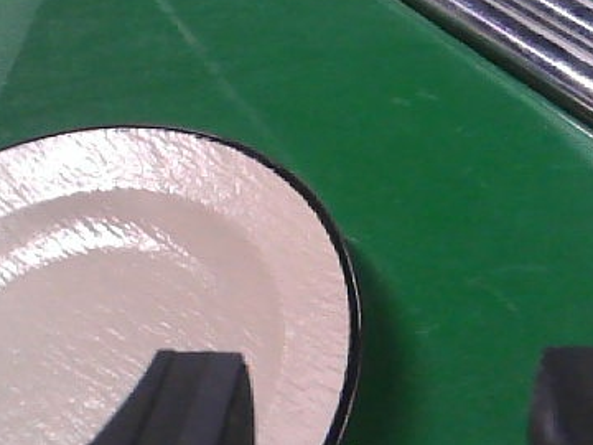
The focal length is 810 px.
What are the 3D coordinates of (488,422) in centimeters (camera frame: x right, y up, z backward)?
(7.4, -7.8, -31.3)

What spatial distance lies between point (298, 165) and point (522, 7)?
0.570 ft

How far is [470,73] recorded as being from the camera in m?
0.437

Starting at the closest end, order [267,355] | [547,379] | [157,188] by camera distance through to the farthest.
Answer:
[547,379] < [267,355] < [157,188]

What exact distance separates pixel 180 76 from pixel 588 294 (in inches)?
10.04

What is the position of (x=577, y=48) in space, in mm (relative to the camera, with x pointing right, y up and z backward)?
(156, 97, -438)

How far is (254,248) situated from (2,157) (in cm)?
12.4

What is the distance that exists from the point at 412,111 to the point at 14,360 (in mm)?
221

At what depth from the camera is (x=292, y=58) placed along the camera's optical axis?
463 mm

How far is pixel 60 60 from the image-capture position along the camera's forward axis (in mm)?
487

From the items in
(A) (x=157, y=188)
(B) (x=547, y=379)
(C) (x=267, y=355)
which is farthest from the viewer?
(A) (x=157, y=188)

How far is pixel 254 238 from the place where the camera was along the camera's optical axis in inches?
13.31

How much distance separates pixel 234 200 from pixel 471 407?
129mm

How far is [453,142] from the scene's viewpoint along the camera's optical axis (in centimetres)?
40.5

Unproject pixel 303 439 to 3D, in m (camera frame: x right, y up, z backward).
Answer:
(0.003, -0.072, -0.276)

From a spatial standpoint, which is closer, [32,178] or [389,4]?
[32,178]

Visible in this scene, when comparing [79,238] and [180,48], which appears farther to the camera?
[180,48]

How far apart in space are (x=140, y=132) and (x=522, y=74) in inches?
8.26

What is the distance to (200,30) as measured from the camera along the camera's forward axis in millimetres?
488

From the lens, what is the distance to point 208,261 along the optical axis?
0.345 meters

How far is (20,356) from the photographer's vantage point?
338mm

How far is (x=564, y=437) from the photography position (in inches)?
3.71

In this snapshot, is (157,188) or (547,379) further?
(157,188)
